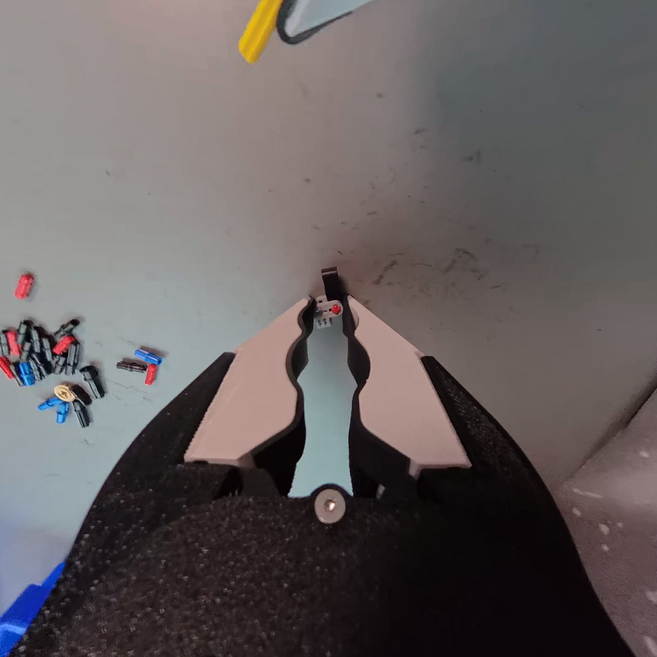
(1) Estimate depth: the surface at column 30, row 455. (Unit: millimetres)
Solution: Around 213 mm
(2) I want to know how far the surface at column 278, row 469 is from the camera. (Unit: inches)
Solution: Around 2.9 in
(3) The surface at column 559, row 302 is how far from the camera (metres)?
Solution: Around 0.150 m
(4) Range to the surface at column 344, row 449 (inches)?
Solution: Around 7.9 in
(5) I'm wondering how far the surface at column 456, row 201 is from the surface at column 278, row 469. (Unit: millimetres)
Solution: Around 136 mm
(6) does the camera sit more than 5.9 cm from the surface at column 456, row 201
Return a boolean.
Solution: True
